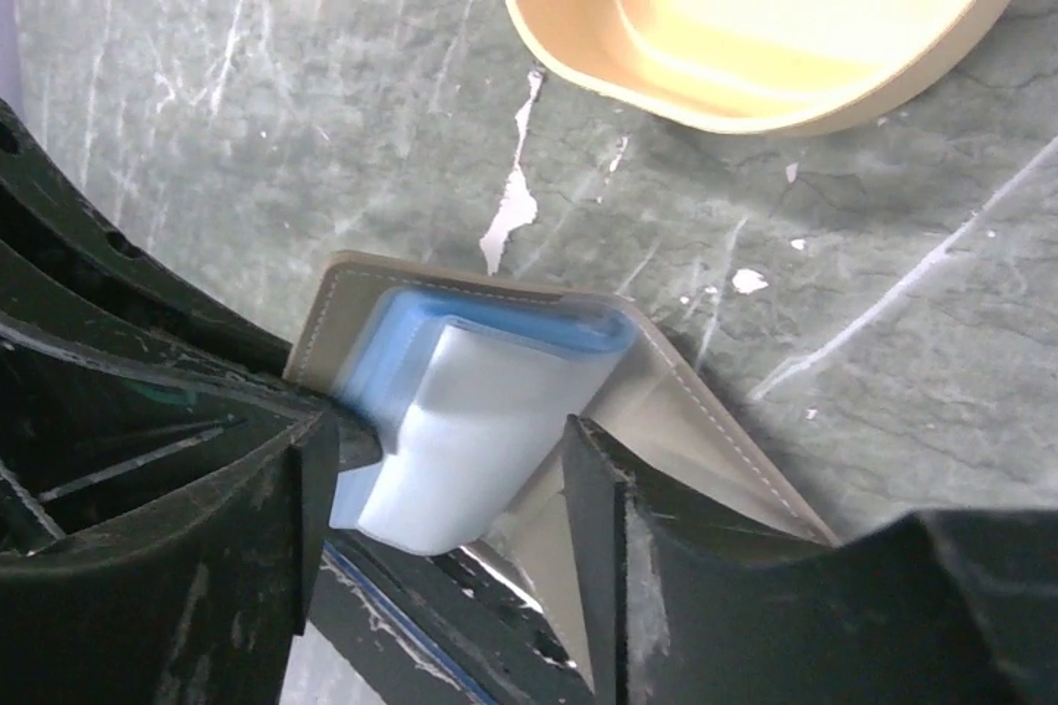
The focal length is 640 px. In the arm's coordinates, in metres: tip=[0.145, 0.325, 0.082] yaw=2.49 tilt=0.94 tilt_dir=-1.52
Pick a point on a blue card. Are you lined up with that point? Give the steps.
Blue card: at (487, 367)
Where the gripper would land, going straight down: (518, 405)
Offset right in the image ≈ -0.003 m
Offset up in the image ≈ 0.012 m
Image right, in the arm's axes = (cos(yaw), sin(yaw)) = (cos(2.49), sin(2.49)) = (-0.795, 0.606)
Image up, in the arm's axes = (-sin(yaw), cos(yaw)) = (-0.606, -0.795)
Move = offset right × image right + offset up × image up = -0.003 × (-0.795, 0.606) + 0.012 × (-0.606, -0.795) = (-0.005, -0.011) m
Goal = tip + move = (0.145, 0.325) + (-0.005, -0.011) = (0.140, 0.314) m
Length of the move = √((-0.005)² + (-0.011)²) = 0.012 m
Lined up (within 0.02 m)? 0.012 < 0.02, so yes
